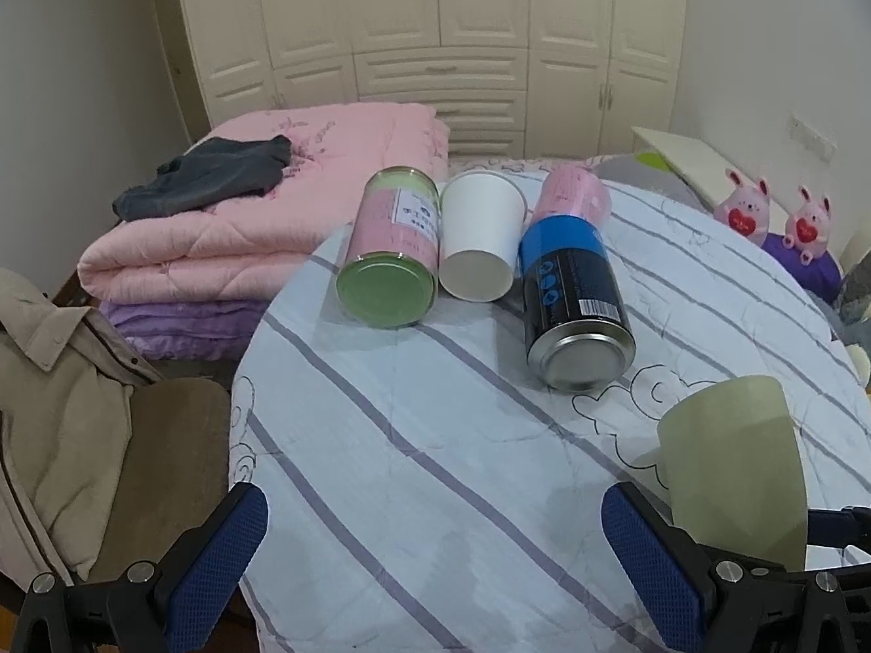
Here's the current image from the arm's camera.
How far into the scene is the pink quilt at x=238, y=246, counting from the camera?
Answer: The pink quilt at x=238, y=246 sits about 0.747 meters away.
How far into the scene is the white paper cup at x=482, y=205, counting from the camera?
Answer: The white paper cup at x=482, y=205 sits about 0.277 meters away.
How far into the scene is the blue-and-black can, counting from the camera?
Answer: The blue-and-black can sits about 0.204 meters away.
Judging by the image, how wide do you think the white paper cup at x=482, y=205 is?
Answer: Something like 0.056 meters.
